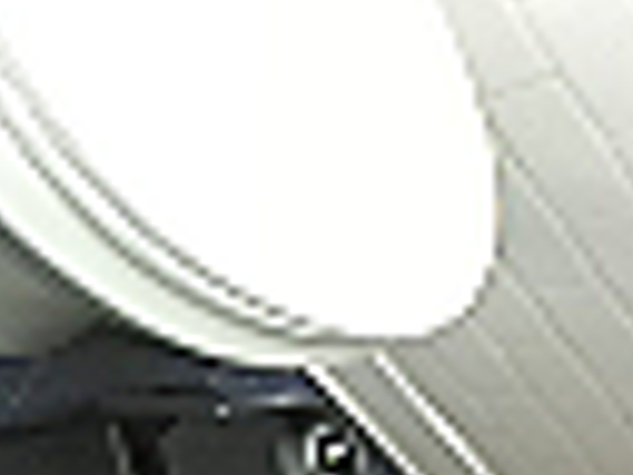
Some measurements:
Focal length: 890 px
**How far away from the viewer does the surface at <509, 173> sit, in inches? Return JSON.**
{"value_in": 36.1}

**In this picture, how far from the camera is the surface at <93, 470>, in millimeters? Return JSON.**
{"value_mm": 688}

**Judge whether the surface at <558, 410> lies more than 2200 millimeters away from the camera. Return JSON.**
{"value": false}

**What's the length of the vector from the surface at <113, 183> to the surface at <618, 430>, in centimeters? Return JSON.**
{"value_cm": 80.6}

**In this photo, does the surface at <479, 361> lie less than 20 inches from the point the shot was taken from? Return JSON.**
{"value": false}

